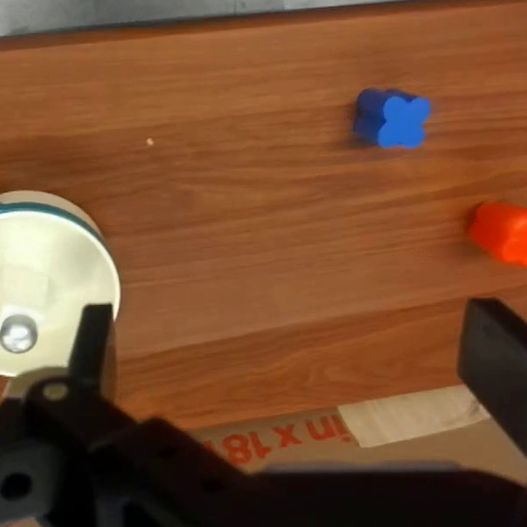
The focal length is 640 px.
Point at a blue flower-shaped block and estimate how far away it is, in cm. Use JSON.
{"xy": [395, 113], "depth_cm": 44.7}
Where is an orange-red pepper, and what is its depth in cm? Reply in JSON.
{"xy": [514, 231], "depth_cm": 48.7}
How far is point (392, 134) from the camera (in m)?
0.452
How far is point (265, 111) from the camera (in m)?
0.472
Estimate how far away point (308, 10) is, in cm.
46.2
